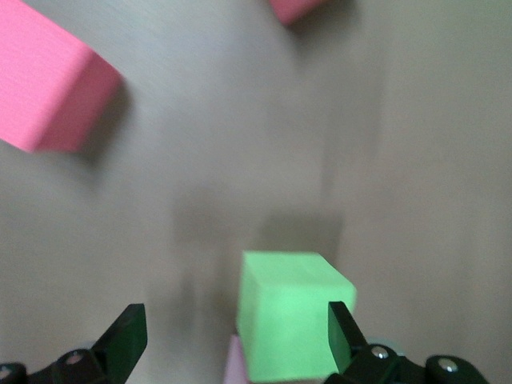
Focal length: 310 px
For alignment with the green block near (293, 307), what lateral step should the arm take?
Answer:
right: 1.2 in
